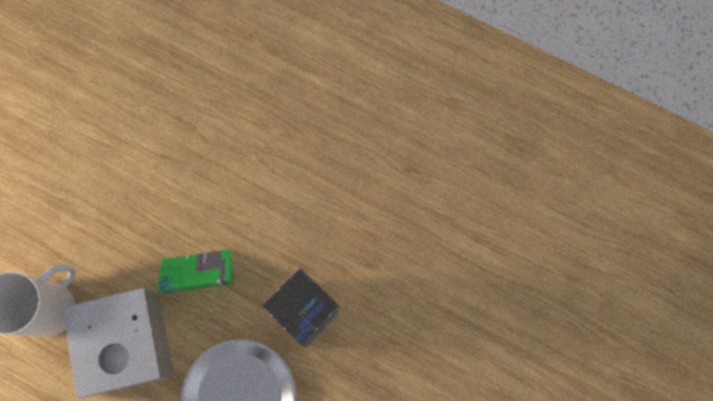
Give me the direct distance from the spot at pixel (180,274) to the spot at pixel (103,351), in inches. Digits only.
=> 5.7
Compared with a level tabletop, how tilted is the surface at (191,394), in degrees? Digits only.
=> 31
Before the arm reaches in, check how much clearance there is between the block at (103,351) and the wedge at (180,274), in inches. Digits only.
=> 0.3
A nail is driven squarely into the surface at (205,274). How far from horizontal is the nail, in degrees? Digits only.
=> 50
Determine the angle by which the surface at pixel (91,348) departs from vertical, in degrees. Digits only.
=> 90
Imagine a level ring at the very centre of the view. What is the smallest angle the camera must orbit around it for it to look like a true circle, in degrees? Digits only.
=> 16
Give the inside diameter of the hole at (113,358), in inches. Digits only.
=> 1.6
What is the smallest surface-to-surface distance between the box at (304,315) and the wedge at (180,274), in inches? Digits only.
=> 2.9
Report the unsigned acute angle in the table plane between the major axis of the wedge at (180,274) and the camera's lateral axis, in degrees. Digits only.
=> 9
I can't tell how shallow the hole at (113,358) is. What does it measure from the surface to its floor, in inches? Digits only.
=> 0.8
